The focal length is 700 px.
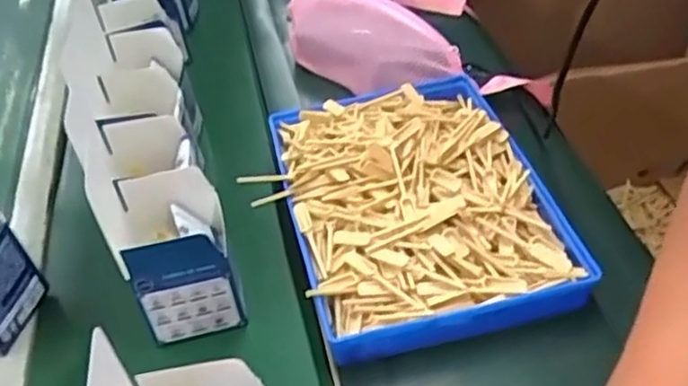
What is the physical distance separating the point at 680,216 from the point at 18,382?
539mm

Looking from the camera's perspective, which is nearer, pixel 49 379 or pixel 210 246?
pixel 210 246

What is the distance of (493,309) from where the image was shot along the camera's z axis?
0.57 m

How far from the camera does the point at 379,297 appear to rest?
0.59 metres

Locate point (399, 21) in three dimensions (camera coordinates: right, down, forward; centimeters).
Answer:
(6.7, -20.8, 85.0)

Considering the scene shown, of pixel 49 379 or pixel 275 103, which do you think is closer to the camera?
pixel 49 379

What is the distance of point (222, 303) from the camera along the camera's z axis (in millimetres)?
596

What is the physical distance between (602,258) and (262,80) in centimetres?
47.7

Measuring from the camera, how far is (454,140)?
68.3 centimetres

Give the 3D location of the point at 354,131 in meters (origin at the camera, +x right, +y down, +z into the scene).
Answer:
(0.011, -0.063, 0.720)

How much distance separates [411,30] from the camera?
84.1 centimetres

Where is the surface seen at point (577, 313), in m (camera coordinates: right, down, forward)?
(0.196, 0.101, 0.588)

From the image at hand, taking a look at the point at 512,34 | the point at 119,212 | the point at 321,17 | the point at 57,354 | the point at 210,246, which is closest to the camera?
the point at 210,246

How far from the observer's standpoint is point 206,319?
60.4 cm

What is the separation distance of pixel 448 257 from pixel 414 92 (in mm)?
225

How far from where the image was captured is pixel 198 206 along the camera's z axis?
622 mm

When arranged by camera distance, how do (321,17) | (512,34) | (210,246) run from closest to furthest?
(210,246) < (321,17) < (512,34)

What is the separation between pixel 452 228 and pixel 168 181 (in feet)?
0.82

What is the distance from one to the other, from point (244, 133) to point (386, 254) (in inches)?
28.54

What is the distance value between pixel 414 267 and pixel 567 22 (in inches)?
32.34

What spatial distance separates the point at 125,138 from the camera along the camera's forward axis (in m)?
0.66

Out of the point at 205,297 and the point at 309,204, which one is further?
the point at 309,204

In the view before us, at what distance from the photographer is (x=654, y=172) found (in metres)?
1.34
